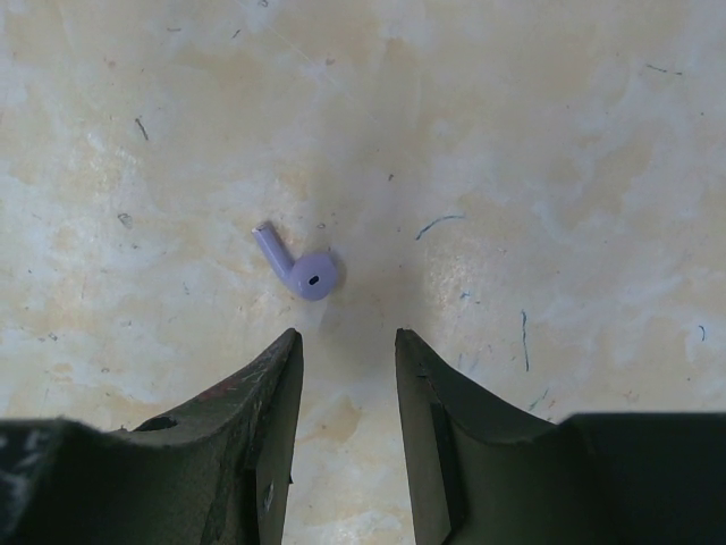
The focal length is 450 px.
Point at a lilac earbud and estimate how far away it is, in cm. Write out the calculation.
Pixel: (311, 277)
Edges: (260, 246), (334, 285)
Size in pixels = √((334 − 260)² + (285 − 246)²) = 84 px
Physical size ≈ 2.9 cm
Depth = focal length × physical size ÷ size in pixels = 450 × 2.9 ÷ 84 = 15.5 cm
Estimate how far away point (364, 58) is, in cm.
14.0
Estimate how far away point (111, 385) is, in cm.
16.9
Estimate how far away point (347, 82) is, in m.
0.142
